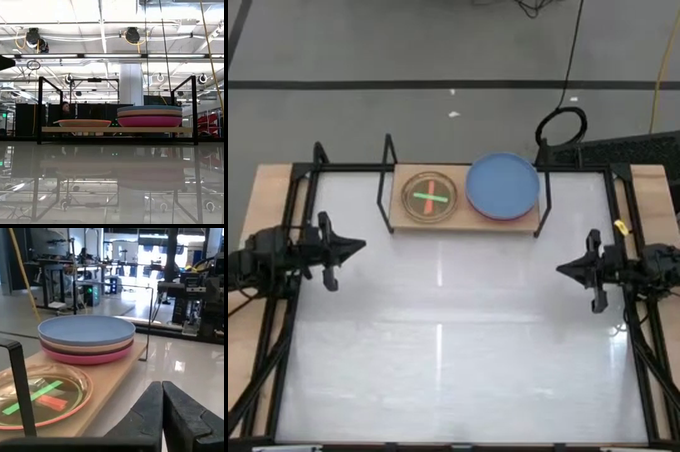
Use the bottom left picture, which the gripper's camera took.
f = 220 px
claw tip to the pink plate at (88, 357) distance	31.5 cm
